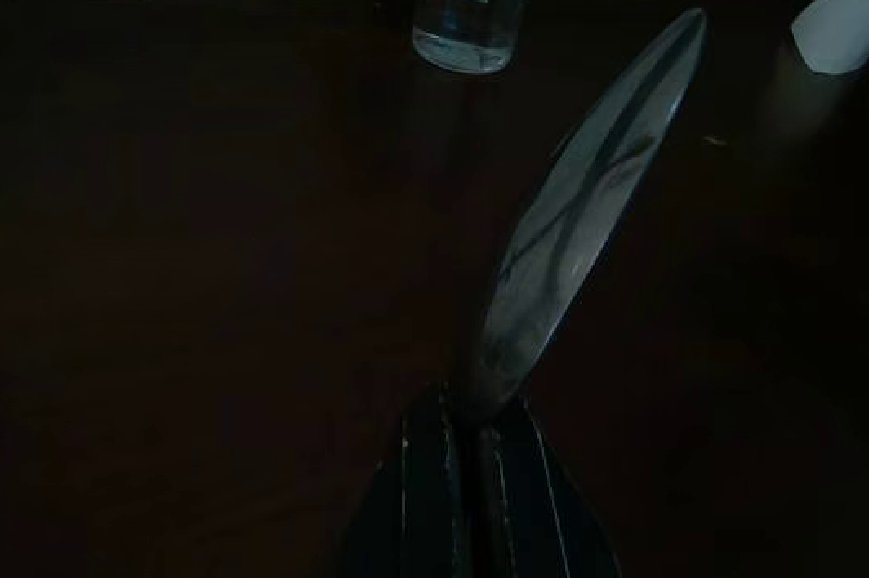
Input: Quick check: width of the blade in m? A rough figure will do. Just the number.
Output: 0.01
Input: What's the distance to the blade from the camera position in m? A rough figure will do. Just the number.
Output: 0.08
